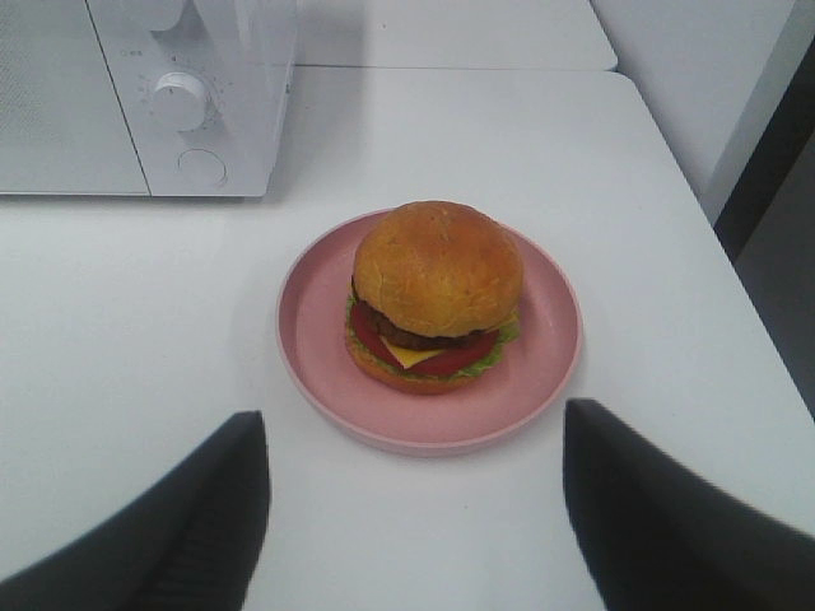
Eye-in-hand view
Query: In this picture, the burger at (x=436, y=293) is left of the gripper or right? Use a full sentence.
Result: The burger at (x=436, y=293) is positioned to the gripper's right.
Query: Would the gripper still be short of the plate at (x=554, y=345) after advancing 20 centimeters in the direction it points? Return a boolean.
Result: true
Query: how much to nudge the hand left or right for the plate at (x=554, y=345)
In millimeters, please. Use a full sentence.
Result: The left-right offset of the plate at (x=554, y=345) with respect to the end effector is 101 millimeters right.
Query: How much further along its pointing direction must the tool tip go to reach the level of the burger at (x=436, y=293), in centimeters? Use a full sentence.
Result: Along the gripper's pointing direction, the burger at (x=436, y=293) lies ahead of the fingertips by 24 centimeters.
